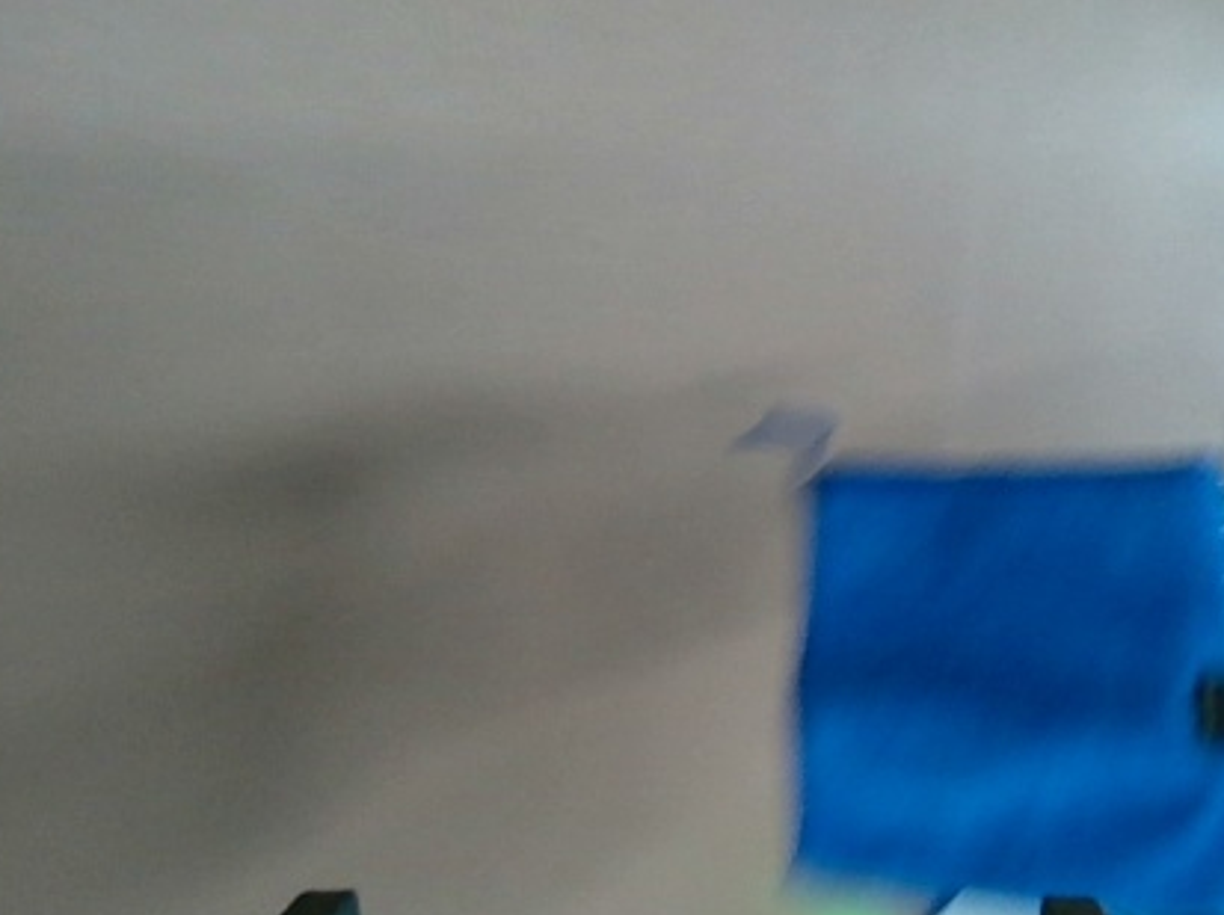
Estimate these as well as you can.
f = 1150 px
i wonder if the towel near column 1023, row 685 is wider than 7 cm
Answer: Yes
